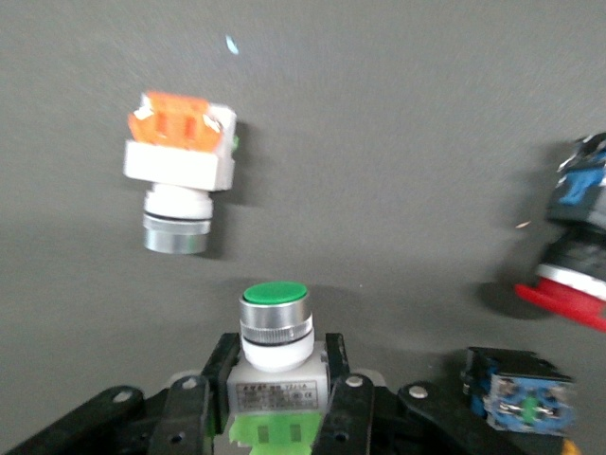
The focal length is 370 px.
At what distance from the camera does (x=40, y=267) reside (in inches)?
7.25

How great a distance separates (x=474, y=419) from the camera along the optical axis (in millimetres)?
97

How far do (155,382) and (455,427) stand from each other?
0.15 metres

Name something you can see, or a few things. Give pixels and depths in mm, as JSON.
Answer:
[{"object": "green-capped button", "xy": [275, 327], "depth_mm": 128}]

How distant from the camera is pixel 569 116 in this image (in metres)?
0.16

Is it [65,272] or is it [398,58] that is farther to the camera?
[65,272]

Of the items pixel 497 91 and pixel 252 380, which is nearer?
pixel 252 380

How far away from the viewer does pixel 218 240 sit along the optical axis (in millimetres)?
178

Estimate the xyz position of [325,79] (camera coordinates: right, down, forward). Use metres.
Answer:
(0.009, -0.069, 0.165)

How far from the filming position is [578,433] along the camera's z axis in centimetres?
18.4

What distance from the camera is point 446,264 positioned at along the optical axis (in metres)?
0.17

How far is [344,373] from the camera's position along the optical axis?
0.411 feet

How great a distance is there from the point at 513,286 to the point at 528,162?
0.06 meters

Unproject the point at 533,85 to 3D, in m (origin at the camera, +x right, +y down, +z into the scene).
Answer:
(0.101, -0.065, 0.162)

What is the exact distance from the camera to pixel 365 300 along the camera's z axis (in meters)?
0.18

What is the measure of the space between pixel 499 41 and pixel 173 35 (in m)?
0.14

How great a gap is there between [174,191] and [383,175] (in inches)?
3.63

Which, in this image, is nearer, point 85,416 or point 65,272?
point 85,416
